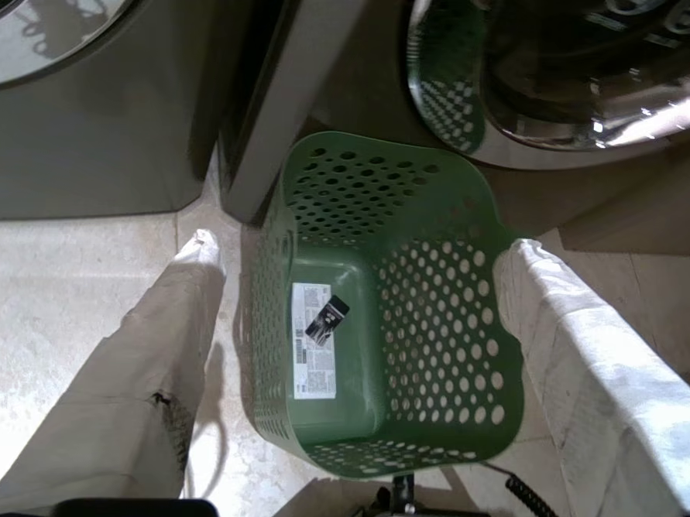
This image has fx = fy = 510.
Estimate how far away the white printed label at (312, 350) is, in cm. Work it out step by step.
Physical size ≈ 18.8 cm
Opposite edges: (310, 283), (315, 399)
Size in pixels = √((315 - 310)² + (399 - 283)²) = 116 px
Distance = focal length × physical size / size in pixels = 510 × 18.8 / 116 = 82.7 cm
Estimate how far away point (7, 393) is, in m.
0.655
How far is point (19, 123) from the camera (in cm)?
51.2
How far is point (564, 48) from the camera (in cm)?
48.0
